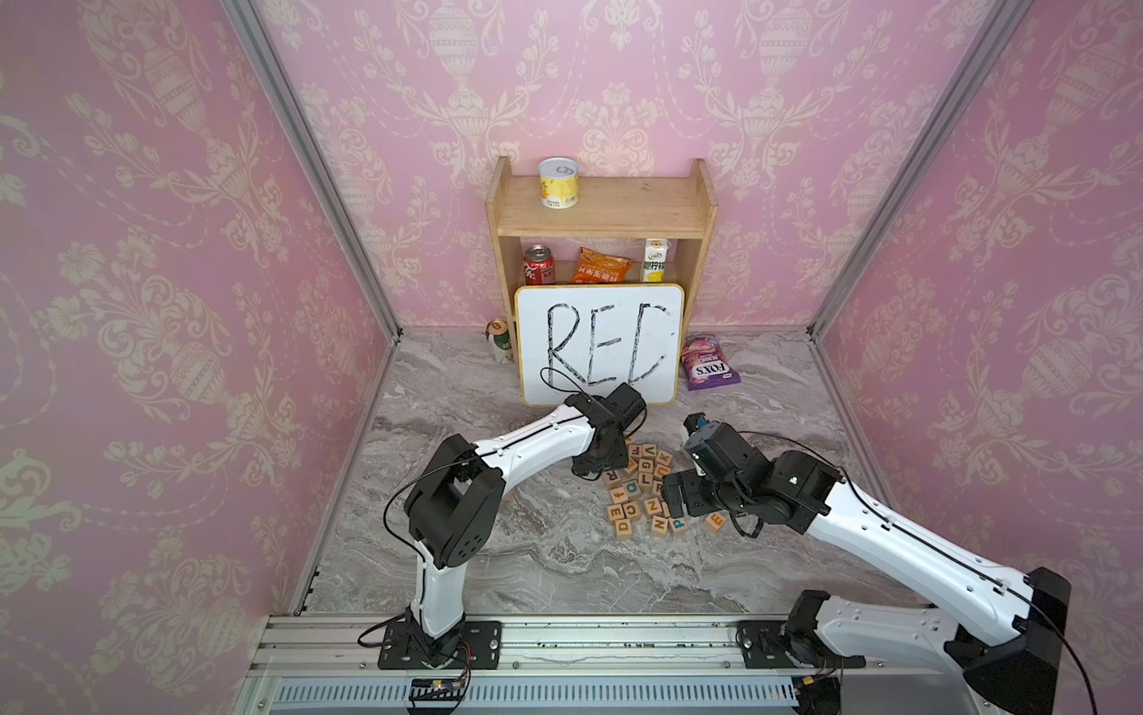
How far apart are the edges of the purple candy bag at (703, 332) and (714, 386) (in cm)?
15.4
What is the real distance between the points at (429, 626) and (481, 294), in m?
0.792
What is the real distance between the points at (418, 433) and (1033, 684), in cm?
101.0
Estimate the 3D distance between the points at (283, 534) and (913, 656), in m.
0.994
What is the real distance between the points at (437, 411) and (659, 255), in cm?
62.6
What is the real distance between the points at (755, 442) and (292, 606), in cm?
100.4
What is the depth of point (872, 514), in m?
0.469
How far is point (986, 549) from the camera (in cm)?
75.8
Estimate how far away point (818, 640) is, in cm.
63.3
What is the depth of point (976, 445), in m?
0.776
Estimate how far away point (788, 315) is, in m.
1.239
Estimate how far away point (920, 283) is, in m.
0.903
